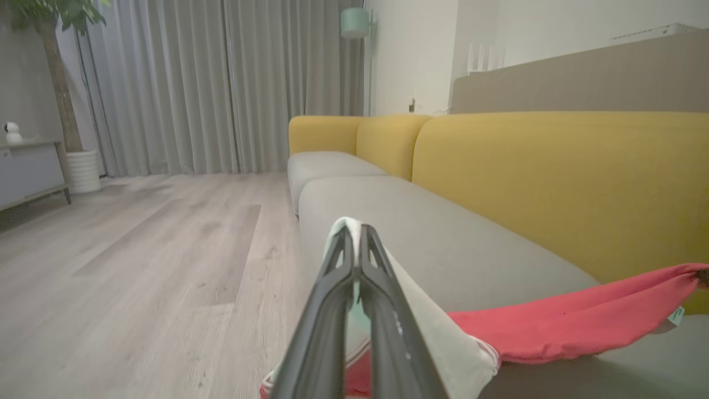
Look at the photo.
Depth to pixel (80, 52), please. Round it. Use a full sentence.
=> Pixel (80, 52) lies at roughly 2.6 meters from the camera.
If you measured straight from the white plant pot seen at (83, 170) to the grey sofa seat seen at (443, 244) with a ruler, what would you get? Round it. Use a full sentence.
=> Taking depth into account, the white plant pot seen at (83, 170) and the grey sofa seat seen at (443, 244) are 3.0 meters apart.
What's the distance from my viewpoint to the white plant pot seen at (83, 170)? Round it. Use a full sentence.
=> The estimated depth of the white plant pot seen at (83, 170) from the camera is 2.2 meters.
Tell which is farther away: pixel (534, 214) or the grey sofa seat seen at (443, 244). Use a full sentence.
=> Measured from the camera, the farther of pixel (534, 214) and the grey sofa seat seen at (443, 244) is pixel (534, 214).
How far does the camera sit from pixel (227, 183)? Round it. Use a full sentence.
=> Pixel (227, 183) lies at roughly 2.7 meters from the camera.
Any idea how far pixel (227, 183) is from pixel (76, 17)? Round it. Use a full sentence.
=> The straight-line distance between pixel (227, 183) and pixel (76, 17) is 1.7 meters.
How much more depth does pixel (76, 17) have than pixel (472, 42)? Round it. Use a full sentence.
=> The offset in depth of pixel (76, 17) relative to pixel (472, 42) is 0.3 meters.
